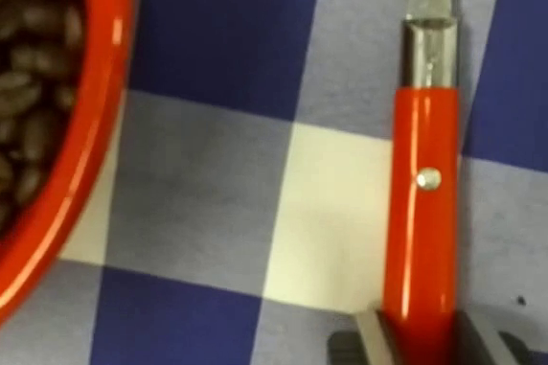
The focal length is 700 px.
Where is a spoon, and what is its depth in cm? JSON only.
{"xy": [422, 225], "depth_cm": 15.8}
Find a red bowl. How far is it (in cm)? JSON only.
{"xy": [105, 80], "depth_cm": 11.5}
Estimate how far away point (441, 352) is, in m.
0.163
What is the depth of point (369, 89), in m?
0.165
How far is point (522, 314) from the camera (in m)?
0.173
